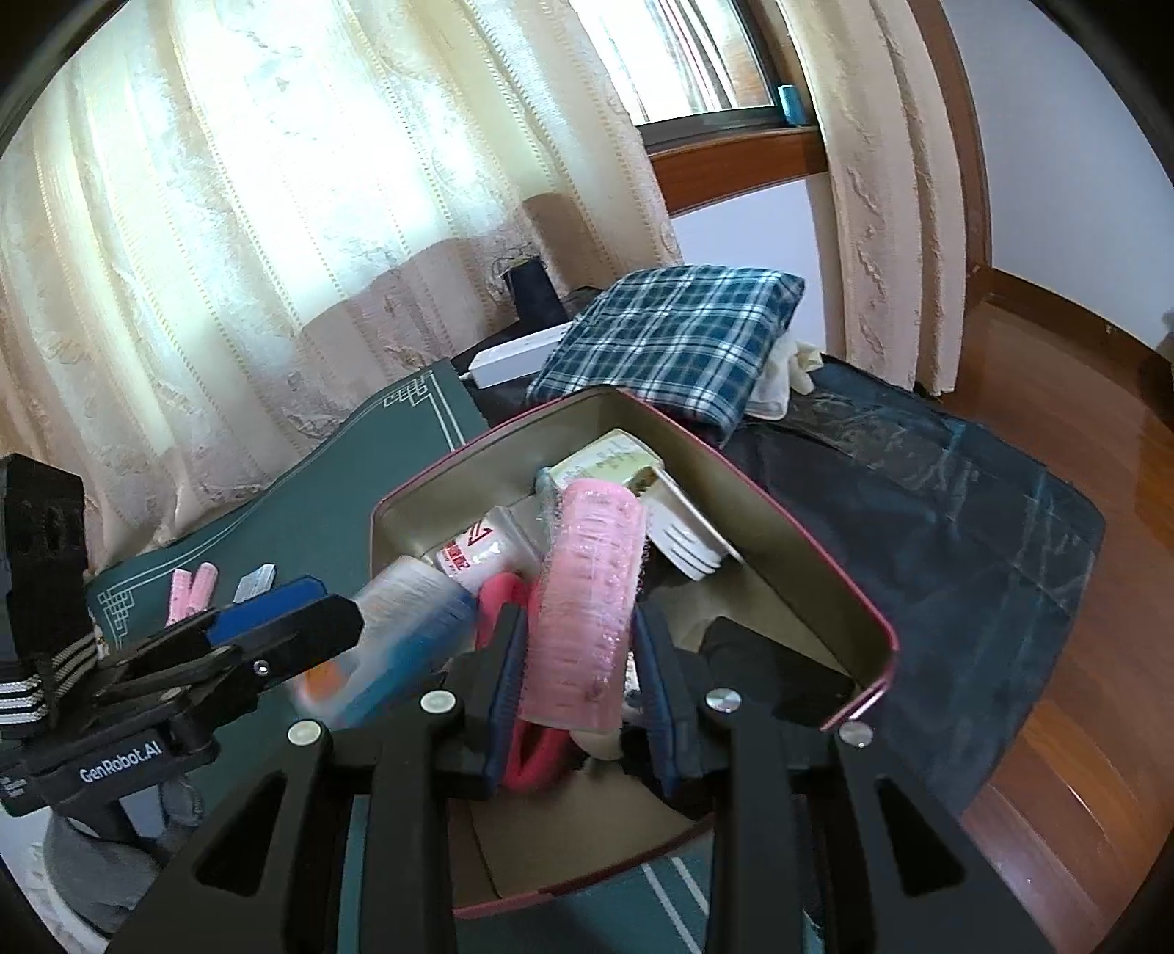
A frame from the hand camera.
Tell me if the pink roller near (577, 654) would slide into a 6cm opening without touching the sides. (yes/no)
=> Yes
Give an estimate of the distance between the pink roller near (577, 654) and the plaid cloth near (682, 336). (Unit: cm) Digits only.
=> 23.4
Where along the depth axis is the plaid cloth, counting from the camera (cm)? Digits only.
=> 27.7
